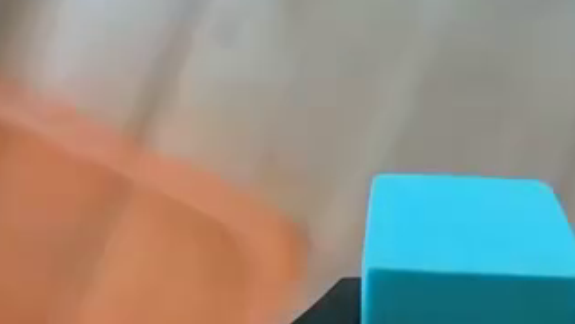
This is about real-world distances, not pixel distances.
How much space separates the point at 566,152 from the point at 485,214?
13.8 centimetres

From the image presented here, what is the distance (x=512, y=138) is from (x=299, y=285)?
100mm

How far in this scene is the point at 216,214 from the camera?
0.244 meters

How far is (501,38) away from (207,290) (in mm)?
152

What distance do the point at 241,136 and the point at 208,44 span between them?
0.039m

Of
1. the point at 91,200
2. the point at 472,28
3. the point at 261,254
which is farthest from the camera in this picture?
the point at 91,200

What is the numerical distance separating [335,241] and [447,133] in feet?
0.198

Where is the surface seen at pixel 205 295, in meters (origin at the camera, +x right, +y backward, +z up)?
(-0.032, -0.246, -0.055)

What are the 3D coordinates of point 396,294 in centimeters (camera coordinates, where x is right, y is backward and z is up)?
(1.4, -7.2, -1.7)

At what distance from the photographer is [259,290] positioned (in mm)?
238

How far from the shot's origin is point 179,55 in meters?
0.250

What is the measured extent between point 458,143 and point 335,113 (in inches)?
1.92

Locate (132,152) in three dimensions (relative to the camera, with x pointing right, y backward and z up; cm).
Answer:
(-6.1, -25.6, 0.3)

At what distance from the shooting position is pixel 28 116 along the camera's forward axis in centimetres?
27.1

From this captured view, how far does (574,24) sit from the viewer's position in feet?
0.654

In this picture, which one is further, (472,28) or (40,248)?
(40,248)

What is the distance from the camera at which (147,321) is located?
0.254m

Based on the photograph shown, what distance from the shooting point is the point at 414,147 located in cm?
21.8

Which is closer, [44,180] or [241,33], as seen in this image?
[241,33]

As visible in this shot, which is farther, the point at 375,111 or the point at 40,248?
the point at 40,248

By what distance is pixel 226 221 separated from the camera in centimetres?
24.3

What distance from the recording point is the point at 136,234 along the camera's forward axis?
25.5 centimetres

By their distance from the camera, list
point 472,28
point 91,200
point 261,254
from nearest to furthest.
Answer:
point 472,28 → point 261,254 → point 91,200
